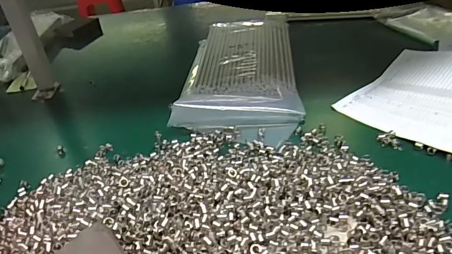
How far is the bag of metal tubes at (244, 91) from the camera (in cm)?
68.9
